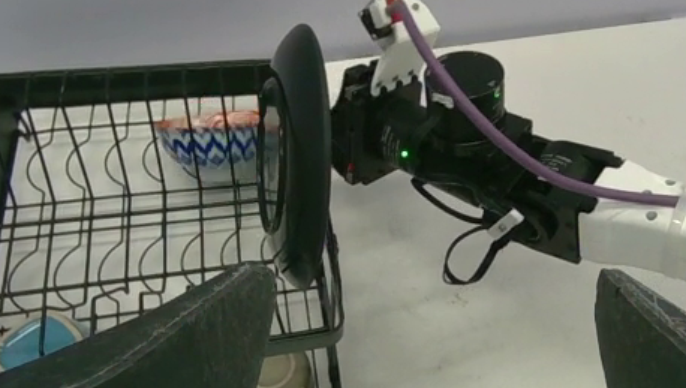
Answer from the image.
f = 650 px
In this image, the depth of point [301, 343] is roughly 35.9 cm.
The z-distance from the camera to point [201, 231] is 65.3 cm.
The 3D distance between point [370, 14] and point [38, 8] comes to 36.3 cm.
The nearer to the camera, of point [38, 8] and point [370, 14], is point [370, 14].
